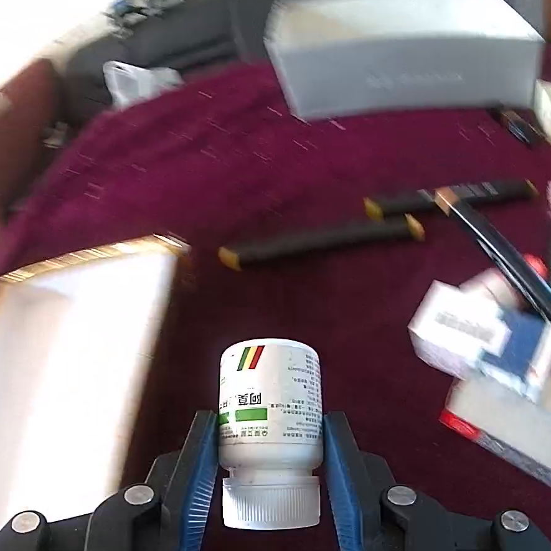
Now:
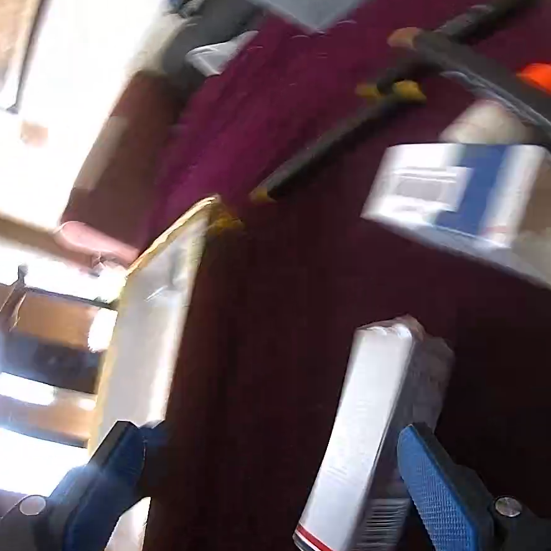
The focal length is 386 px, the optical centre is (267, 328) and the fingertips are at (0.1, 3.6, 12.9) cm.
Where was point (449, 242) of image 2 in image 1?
[472, 368]
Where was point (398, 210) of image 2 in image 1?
[438, 336]
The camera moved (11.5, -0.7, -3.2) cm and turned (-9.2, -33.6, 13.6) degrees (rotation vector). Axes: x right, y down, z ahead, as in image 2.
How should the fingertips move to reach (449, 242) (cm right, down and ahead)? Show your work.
Match in image 1: (472, 368)
Lens distortion: too large to triangulate
Depth by eye ~ 11.2 cm
Right of the camera ~ 5.9 cm
Down from the camera ~ -2.8 cm
From the fingertips = (right, down, depth) - fingertips = (5.9, -2.8, 11.2) - (0.1, 3.6, 12.9) = (5.8, -6.4, -1.7) cm
Between the fingers? no
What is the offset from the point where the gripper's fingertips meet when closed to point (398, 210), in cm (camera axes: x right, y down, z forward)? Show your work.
Match in image 1: (438, 336)
Lens distortion: noticeable, but triangulation still works here
With the camera's turn undone = (438, 336) rotated by (9.2, 33.6, -13.6) degrees = (866, 143)
Shift in x = 866 - 398 = 468 px
Pixels from centre = 866 - 267 = 599 px
Depth = (focal length * move right - pixels from centre * move ahead) / shift = (386 * 11.5 - 599 * (-3.2)) / 468 = (4439 - (-1916.8)) / 468 = 6355.8 / 468 = 13.6 cm
Right of the camera ~ 5.0 cm
Down from the camera ~ -4.5 cm
From the fingertips = (right, down, depth) - fingertips = (5.0, -4.5, 13.6) - (0.1, 3.6, 12.9) = (4.9, -8.1, 0.7) cm
Between the fingers? no
